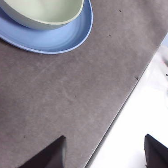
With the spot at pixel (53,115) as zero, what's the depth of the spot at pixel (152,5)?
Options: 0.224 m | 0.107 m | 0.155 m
0.224 m
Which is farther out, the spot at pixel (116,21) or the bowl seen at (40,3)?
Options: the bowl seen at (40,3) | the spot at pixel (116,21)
the spot at pixel (116,21)
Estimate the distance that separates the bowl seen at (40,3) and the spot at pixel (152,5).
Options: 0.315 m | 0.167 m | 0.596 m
0.315 m
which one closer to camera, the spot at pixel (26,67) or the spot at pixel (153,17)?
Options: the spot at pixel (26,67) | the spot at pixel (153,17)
the spot at pixel (26,67)
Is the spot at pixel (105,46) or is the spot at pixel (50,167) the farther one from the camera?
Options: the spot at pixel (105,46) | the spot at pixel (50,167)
the spot at pixel (105,46)
